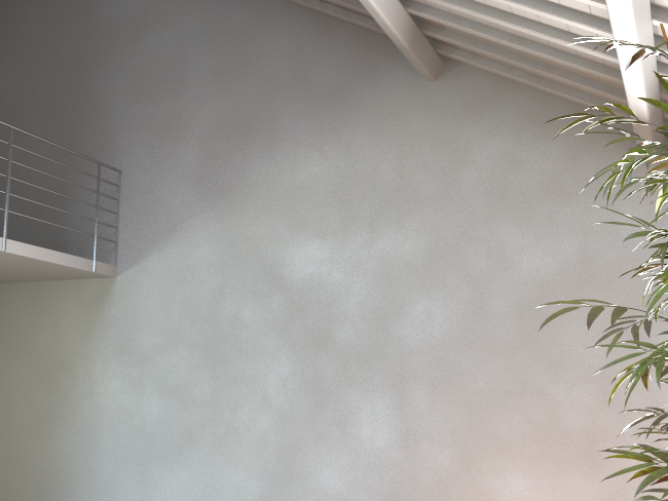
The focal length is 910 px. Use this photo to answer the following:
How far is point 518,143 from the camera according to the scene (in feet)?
24.9

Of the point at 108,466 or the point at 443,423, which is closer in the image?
the point at 443,423

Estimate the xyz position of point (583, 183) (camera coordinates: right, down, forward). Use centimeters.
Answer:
(202, -54, 735)

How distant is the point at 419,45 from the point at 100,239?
12.2ft

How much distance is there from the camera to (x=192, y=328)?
27.7 feet

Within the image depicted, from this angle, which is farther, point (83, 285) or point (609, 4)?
point (83, 285)

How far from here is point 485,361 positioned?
7.40m

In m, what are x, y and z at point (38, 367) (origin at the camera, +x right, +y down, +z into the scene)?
(-2.91, 1.15, 9.03)

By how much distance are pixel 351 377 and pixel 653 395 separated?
2460mm

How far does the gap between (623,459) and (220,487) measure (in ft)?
11.4

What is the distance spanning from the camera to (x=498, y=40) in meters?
6.63

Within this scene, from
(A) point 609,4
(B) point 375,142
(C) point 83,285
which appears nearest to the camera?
(A) point 609,4

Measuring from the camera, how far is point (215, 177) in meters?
8.63

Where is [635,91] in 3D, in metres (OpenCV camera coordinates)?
(1.87, -0.98, 5.64)

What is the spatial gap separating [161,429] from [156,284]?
4.46ft

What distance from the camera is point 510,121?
7.66 m

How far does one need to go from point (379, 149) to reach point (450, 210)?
87 centimetres

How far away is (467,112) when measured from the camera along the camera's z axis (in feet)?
25.6

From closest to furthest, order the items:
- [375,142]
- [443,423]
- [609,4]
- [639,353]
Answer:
[639,353]
[609,4]
[443,423]
[375,142]

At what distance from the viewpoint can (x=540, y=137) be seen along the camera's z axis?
7541 mm

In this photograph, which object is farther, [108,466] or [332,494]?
[108,466]

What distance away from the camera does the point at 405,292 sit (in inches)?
305

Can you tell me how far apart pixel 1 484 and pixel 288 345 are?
333 cm
